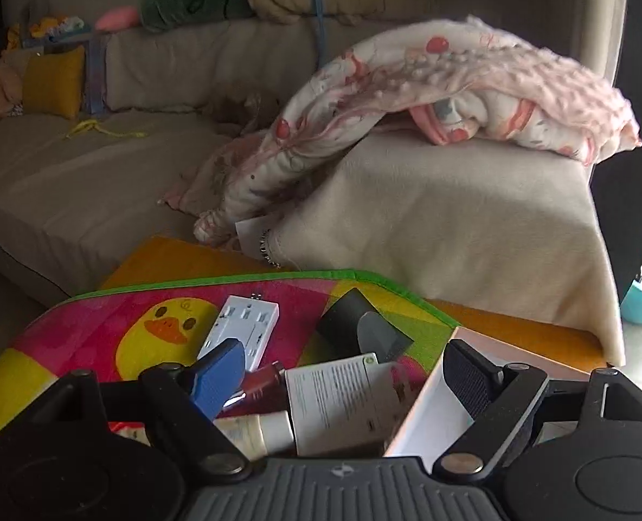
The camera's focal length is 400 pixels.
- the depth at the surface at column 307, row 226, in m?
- 0.387 metres
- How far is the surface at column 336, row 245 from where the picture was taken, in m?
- 0.404 metres
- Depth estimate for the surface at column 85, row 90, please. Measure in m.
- 1.186 metres
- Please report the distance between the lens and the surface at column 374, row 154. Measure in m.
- 0.365 metres
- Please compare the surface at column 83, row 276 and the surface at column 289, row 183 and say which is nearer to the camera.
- the surface at column 289, row 183
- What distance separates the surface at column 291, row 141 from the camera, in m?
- 0.443 metres
